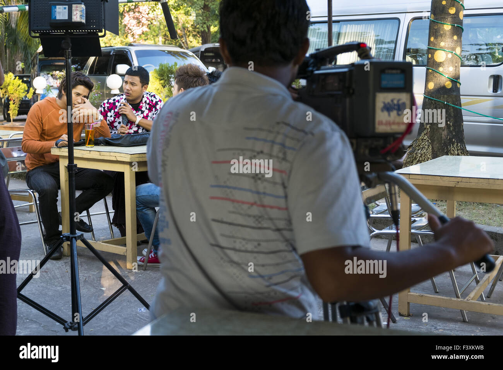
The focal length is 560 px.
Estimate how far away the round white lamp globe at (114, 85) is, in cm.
764.5
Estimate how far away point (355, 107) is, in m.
1.24
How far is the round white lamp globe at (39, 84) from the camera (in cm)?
853.1
